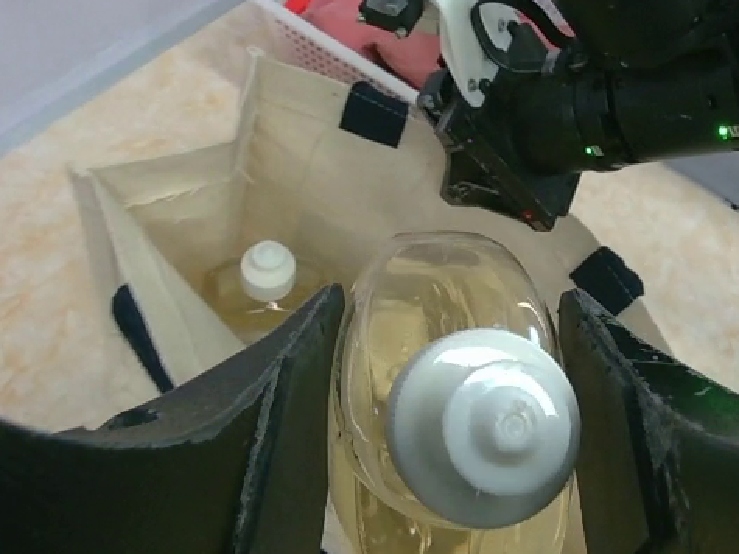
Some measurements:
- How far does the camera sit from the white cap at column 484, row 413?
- 9.6 centimeters
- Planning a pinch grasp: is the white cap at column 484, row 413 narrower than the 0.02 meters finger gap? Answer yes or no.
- No
